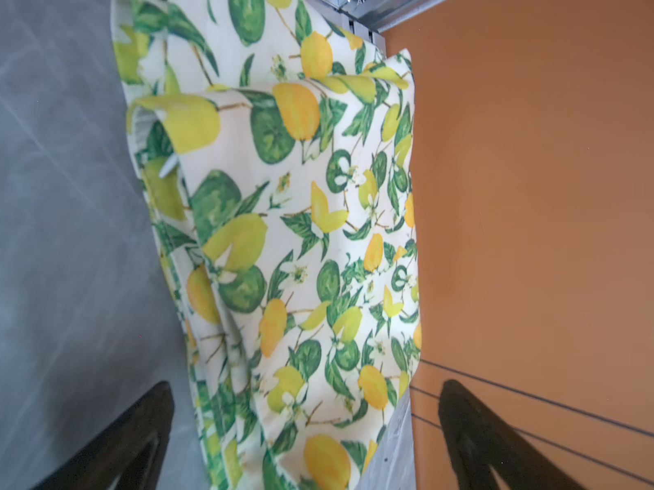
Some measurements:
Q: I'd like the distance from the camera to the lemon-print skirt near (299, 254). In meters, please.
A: 0.13
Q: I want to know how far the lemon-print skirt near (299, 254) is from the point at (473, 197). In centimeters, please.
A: 19
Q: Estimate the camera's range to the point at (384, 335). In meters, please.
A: 0.20
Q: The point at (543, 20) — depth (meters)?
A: 0.20
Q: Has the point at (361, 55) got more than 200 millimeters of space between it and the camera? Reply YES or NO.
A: NO
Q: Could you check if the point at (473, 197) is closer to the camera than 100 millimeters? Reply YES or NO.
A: NO
